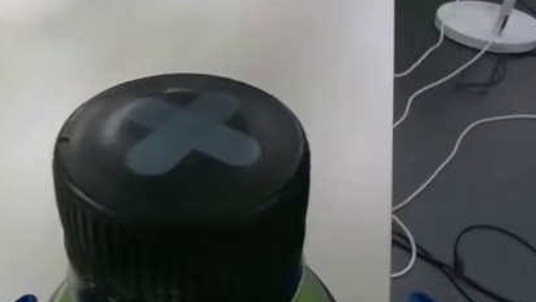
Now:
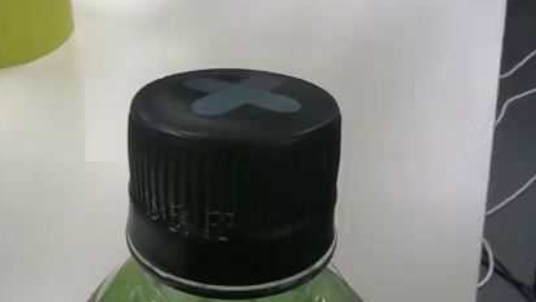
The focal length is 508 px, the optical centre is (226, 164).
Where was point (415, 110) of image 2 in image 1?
[318, 91]
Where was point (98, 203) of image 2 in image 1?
out of view
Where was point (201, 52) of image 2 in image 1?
[99, 52]
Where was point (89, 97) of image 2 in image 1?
out of view
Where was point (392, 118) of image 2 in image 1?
[297, 100]
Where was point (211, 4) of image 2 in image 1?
[108, 7]
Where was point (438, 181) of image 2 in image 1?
[346, 155]
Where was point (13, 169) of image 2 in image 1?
out of view
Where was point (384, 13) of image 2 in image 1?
[282, 6]
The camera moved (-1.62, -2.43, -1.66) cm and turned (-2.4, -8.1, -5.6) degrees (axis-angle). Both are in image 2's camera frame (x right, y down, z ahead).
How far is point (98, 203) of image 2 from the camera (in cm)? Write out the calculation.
In image 1: out of view, so can't triangulate
Depth ≈ 37.4 cm
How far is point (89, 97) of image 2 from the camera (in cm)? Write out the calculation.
In image 1: out of view, so can't triangulate
Depth ≈ 47.4 cm
